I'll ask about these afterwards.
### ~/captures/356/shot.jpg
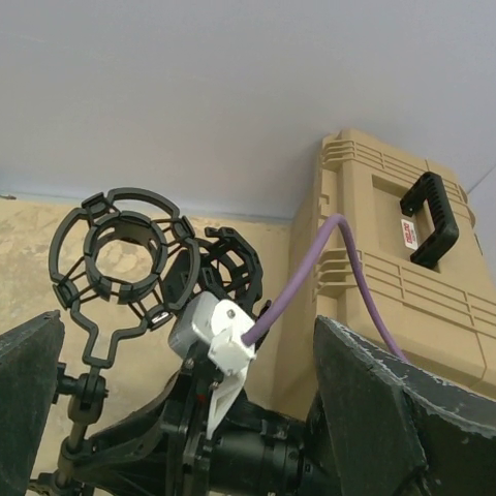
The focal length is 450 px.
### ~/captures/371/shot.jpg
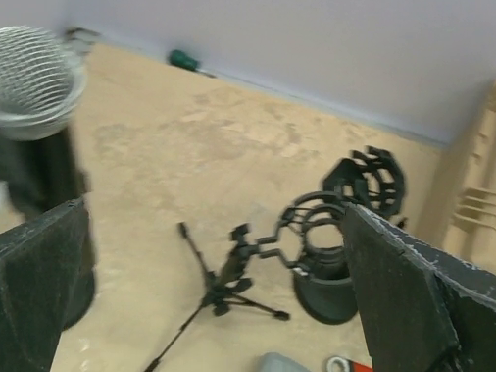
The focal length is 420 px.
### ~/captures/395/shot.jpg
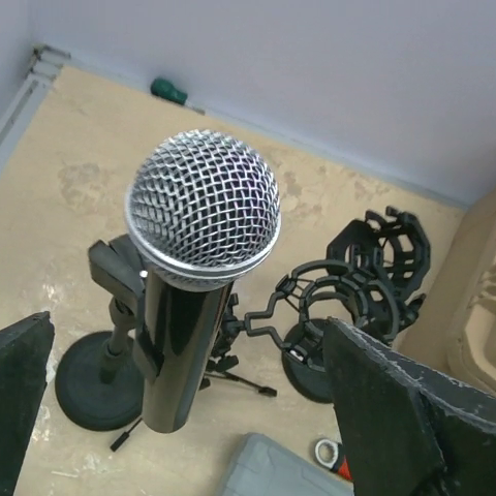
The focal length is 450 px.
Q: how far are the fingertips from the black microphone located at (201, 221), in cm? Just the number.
3.8
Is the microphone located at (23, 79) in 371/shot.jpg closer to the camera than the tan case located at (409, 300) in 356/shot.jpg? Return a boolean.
True
